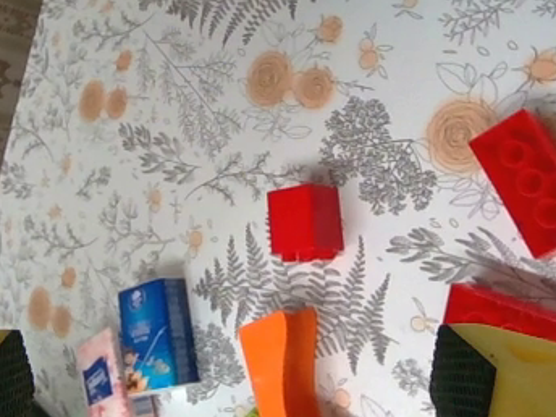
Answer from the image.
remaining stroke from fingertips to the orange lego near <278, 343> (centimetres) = 20
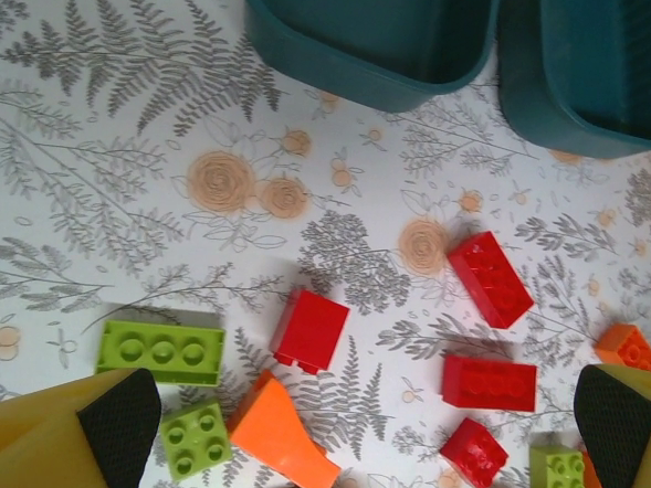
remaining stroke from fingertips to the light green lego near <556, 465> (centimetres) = 13
